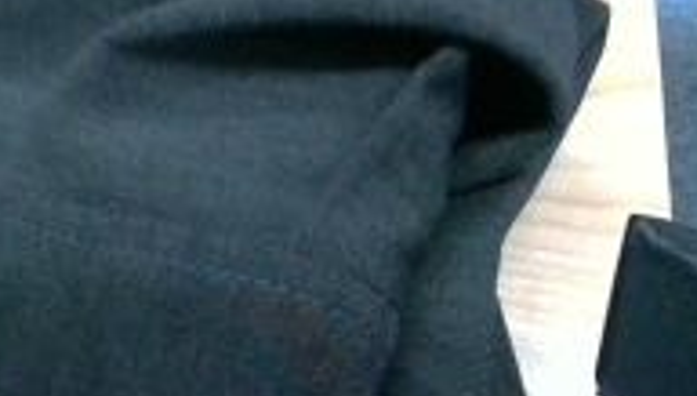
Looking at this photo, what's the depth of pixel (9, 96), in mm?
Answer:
122 mm
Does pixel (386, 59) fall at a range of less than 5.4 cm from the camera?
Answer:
No
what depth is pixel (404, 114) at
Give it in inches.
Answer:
4.0 in
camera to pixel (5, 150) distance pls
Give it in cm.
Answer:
10.2 cm
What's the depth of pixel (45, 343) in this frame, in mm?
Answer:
93 mm
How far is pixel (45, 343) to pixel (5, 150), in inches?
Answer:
1.1 in
